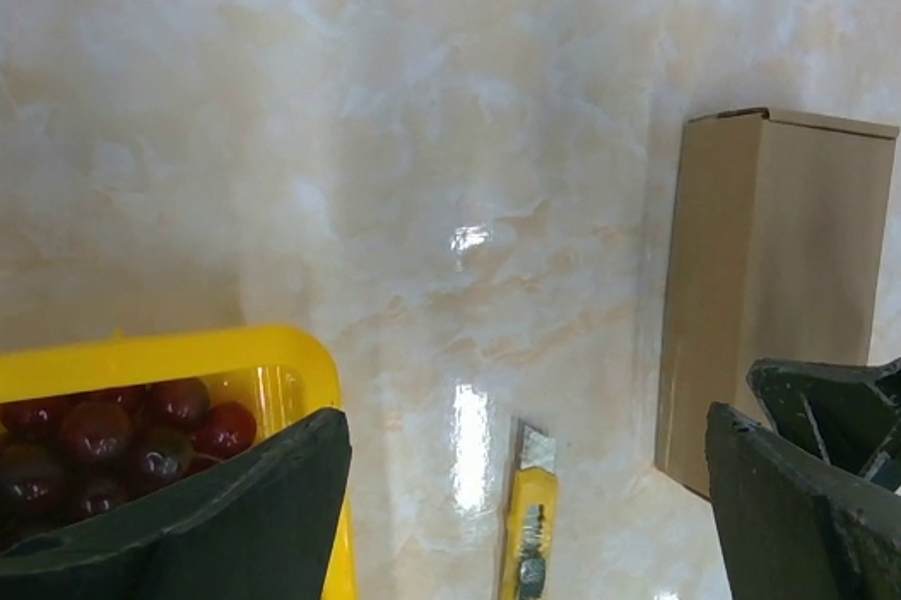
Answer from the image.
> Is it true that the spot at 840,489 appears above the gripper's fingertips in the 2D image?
no
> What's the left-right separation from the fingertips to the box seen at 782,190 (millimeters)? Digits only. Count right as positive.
113
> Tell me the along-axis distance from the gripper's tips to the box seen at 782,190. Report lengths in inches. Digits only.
6.2
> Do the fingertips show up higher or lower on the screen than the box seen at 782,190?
lower
